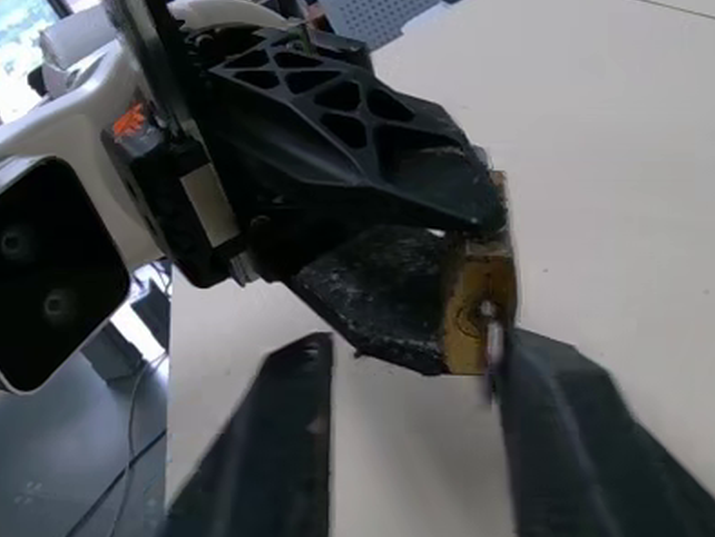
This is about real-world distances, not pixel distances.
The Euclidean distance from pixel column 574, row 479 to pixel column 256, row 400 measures 0.034 m.
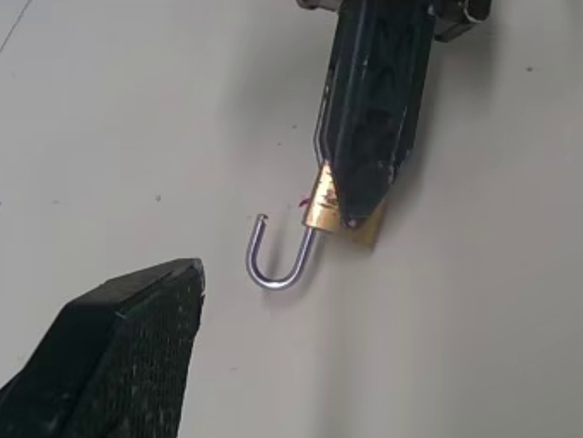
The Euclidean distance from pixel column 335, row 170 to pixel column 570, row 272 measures 0.082 m.
